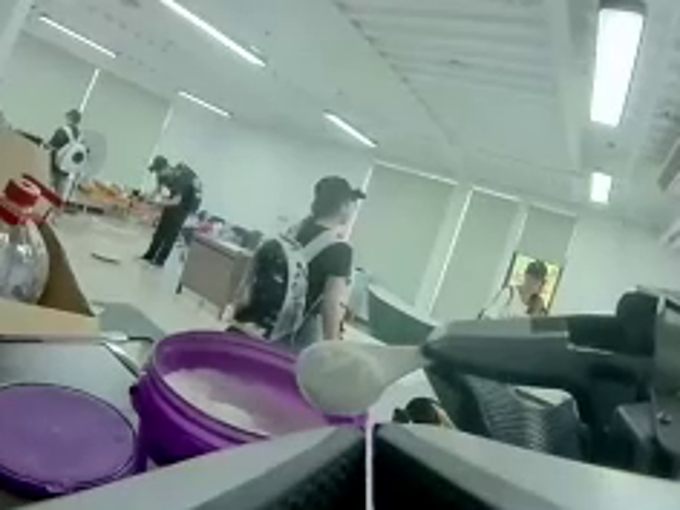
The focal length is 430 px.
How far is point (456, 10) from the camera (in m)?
2.539
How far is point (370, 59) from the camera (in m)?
3.644
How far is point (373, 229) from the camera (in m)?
4.869
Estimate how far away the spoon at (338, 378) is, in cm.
21.3
